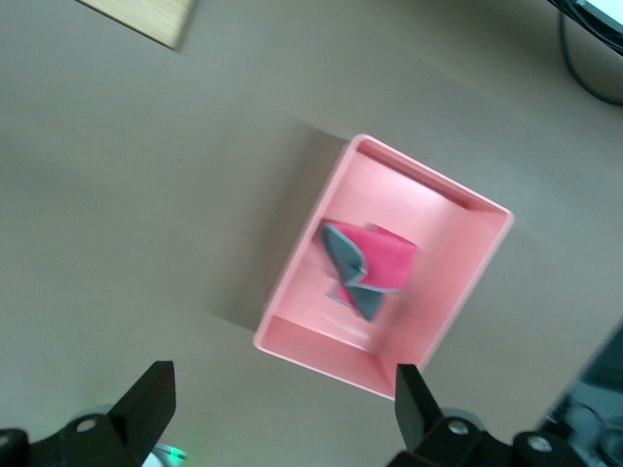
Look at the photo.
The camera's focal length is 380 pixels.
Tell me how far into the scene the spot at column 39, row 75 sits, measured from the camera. Looks like 501 mm.
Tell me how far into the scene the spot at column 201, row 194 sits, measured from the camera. Looks like 558 mm.
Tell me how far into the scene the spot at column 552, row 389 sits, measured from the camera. Looks like 699 mm.
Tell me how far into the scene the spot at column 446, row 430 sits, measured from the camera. Looks like 103 mm.
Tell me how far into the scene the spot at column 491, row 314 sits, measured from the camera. Looks like 649 mm.
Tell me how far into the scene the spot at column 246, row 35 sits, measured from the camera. Looks like 510 mm.
